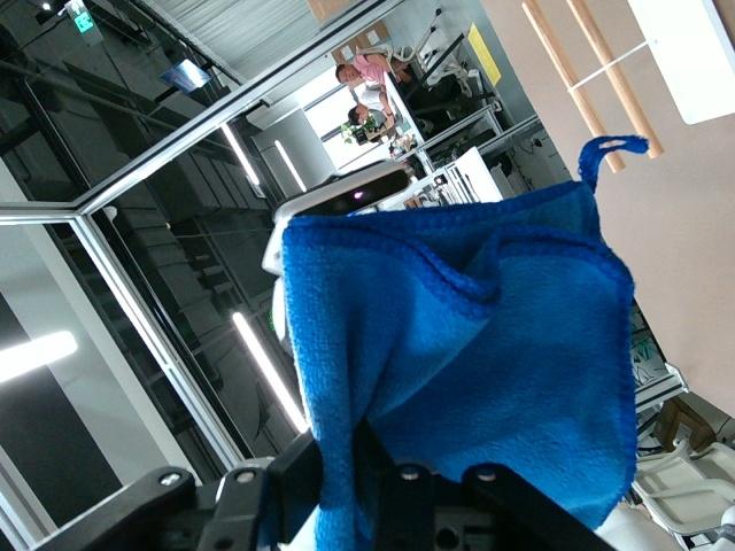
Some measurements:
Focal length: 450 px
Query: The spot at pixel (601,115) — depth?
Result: 68.4 centimeters
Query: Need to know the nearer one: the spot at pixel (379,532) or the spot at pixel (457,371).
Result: the spot at pixel (379,532)
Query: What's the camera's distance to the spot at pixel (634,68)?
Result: 57.1 centimeters
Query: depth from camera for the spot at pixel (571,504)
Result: 14.2 centimeters
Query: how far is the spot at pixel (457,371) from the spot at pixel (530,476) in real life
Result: 4.1 centimeters
